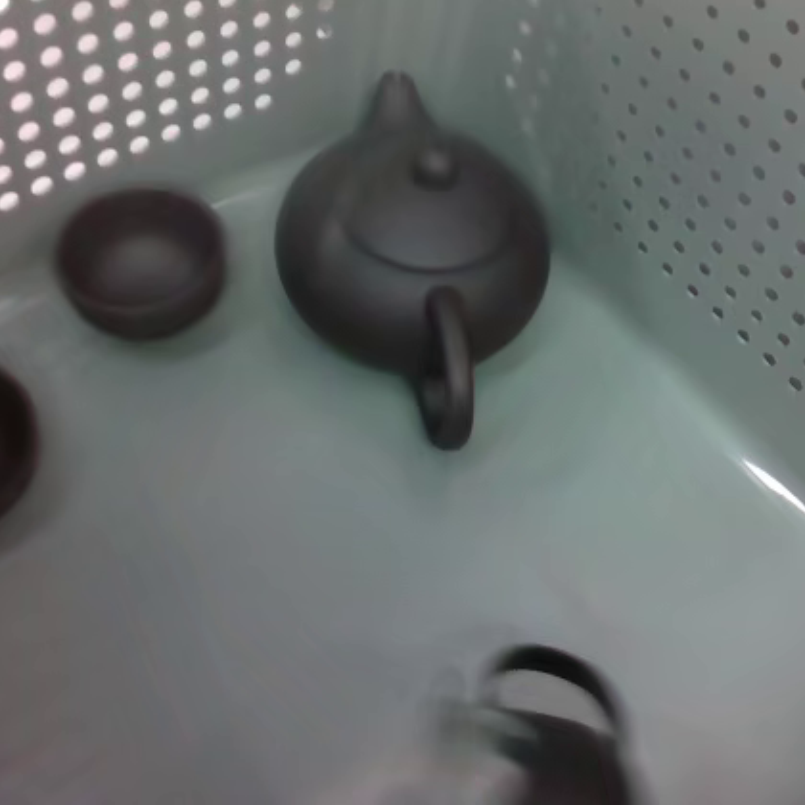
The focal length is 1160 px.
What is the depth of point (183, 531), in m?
0.317
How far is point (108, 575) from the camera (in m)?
0.306
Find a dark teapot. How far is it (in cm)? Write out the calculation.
Pixel: (413, 257)
Opposite edges: (313, 159), (509, 342)
Size in pixels = √((509 − 313)² + (342 − 159)²) = 268 px
Real size ≈ 8.2 cm
Distance from the camera = focal length × real size / size in pixels = 1160 × 8.2 / 268 = 35.5 cm
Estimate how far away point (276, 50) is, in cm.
34.7
